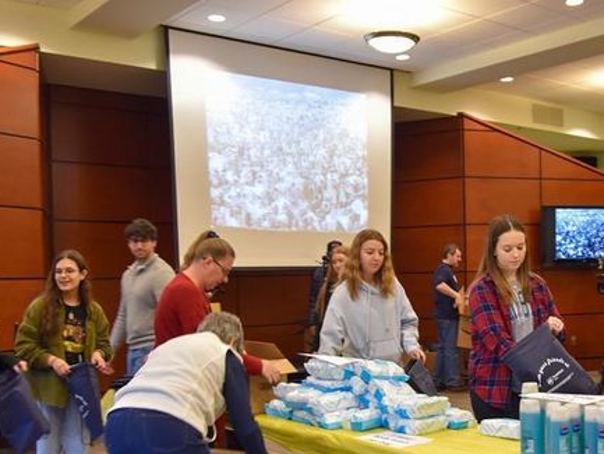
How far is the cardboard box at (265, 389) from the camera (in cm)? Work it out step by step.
Edges: (251, 340), (260, 414)
Physical size ≈ 31.0 cm
Size in the image = √((260 − 251)² + (414 − 340)²) = 75 px
Focal length ≈ 760 px
Depth = focal length × physical size / size in the image = 760 × 31.0 / 75 = 314.1 cm
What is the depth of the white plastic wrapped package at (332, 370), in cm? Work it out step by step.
Edges: (304, 367), (354, 370)
Physical size ≈ 19.3 cm
Size in the image = √((354 − 304)² + (370 − 367)²) = 50 px
Depth = focal length × physical size / size in the image = 760 × 19.3 / 50 = 293.4 cm
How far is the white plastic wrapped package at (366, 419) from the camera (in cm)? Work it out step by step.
Edges: (344, 422), (383, 420)
Physical size ≈ 14.0 cm
Size in the image = √((383 − 344)² + (422 − 420)²) = 39 px
Depth = focal length × physical size / size in the image = 760 × 14.0 / 39 = 272.8 cm
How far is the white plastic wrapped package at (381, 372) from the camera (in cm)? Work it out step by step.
Edges: (357, 374), (406, 374)
Physical size ≈ 18.3 cm
Size in the image = 406 − 357 = 49 px
Depth = focal length × physical size / size in the image = 760 × 18.3 / 49 = 283.8 cm
